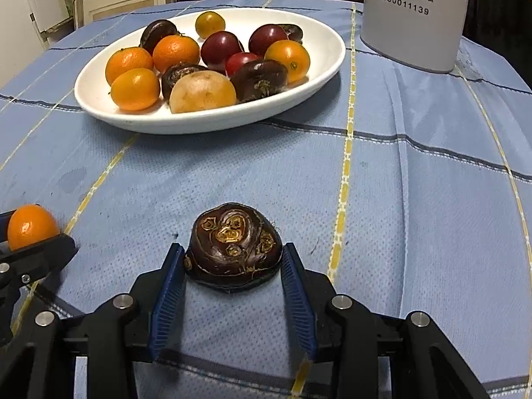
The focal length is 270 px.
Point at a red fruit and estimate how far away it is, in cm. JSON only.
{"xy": [223, 44], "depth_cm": 21.3}
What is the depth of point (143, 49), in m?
0.220
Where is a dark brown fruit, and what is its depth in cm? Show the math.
Location: (233, 252)
Opposite edges: (190, 236), (280, 260)
Apparent size = sqrt((280 - 190)^2 + (260 - 236)^2) = 93 px
Actual size ≈ 4.0 cm
Distance from the camera = focal length * actual size / apparent size = 270 * 4.0 / 93 = 11.6 cm
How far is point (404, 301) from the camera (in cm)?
10.4
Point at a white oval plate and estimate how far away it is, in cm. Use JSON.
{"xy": [324, 44], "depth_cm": 23.0}
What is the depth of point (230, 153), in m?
0.181
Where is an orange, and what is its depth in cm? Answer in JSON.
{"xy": [129, 58], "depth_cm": 21.1}
